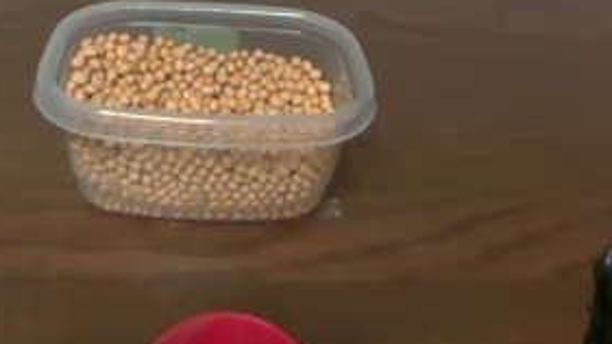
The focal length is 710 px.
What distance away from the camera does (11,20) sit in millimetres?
498

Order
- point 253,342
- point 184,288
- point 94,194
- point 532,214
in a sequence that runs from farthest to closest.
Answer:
point 532,214
point 94,194
point 184,288
point 253,342

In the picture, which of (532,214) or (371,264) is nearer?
(371,264)

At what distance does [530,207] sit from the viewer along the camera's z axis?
1.290 ft

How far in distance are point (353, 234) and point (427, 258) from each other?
0.121 ft

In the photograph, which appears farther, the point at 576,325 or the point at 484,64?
the point at 484,64

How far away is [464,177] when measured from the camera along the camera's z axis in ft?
1.347

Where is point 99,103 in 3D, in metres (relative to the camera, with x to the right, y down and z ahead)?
(-0.090, -0.030, 0.300)

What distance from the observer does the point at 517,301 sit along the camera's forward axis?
1.119 ft

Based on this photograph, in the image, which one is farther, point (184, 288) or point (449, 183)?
point (449, 183)

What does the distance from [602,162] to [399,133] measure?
116mm

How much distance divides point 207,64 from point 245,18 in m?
0.035

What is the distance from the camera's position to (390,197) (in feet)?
1.279

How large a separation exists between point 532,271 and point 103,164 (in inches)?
8.20

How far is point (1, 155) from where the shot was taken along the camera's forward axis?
0.378 metres

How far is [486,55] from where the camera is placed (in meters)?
0.530

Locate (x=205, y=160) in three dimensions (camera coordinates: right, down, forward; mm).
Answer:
(-46, -6, 321)

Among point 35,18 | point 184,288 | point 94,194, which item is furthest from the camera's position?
point 35,18

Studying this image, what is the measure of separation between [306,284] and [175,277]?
0.196ft

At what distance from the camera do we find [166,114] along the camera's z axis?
0.301 metres

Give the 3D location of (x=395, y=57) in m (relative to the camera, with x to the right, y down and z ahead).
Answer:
(0.063, -0.083, 0.516)

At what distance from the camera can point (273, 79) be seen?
14.94 inches

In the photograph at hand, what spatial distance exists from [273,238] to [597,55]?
327mm
